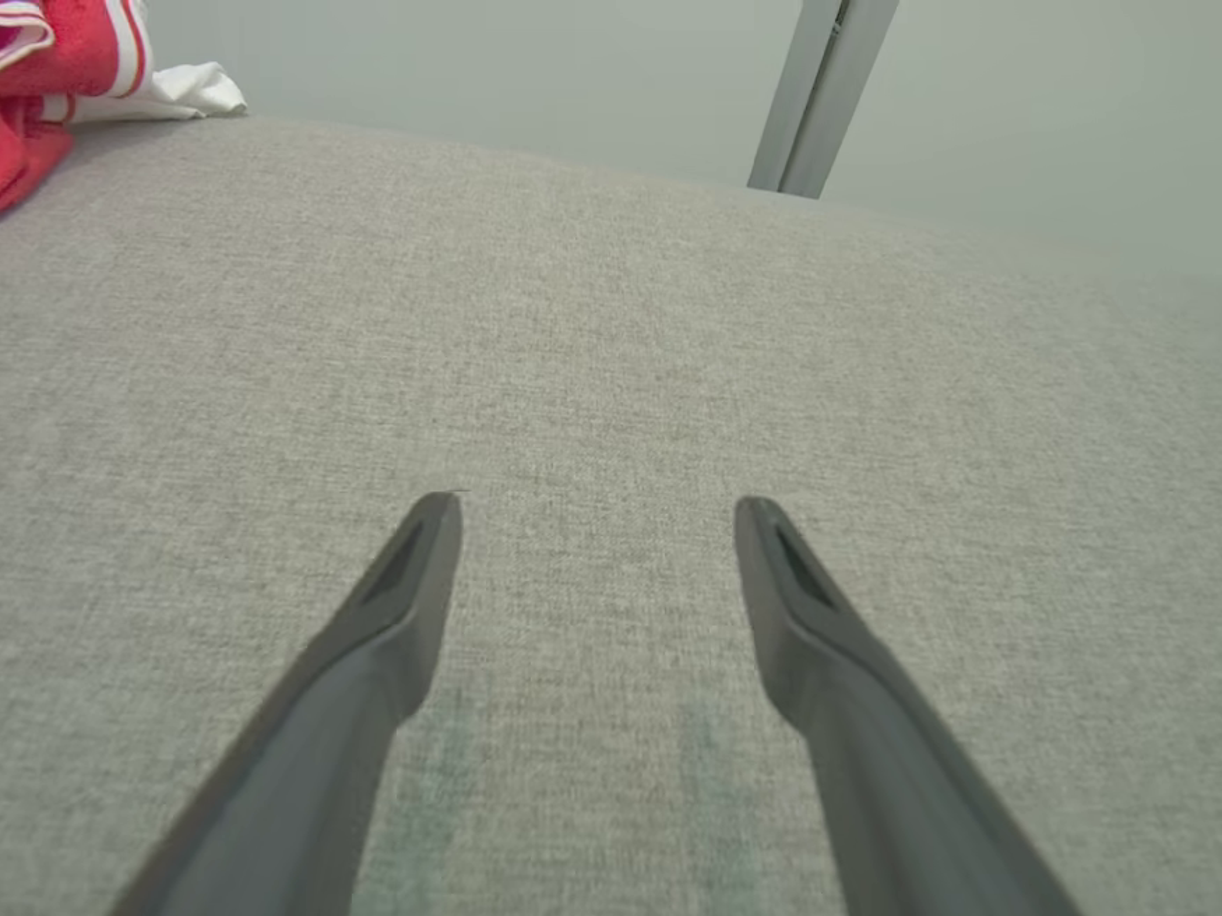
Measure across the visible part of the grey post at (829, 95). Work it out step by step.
Physical span ≈ 7.7 cm
Opposite edges: (779, 80), (858, 104)
Span in the image = √((858 - 779)² + (104 - 80)²) = 83 px
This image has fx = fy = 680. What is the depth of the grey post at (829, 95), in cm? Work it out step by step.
Distance = focal length × physical span / span in the image = 680 × 7.7 / 83 = 63.1 cm
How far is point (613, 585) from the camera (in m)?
0.154
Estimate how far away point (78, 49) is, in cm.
25.3
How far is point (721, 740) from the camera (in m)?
0.134
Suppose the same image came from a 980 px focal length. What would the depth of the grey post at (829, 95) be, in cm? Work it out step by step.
Distance = focal length × physical span / span in the image = 980 × 7.7 / 83 = 90.9 cm
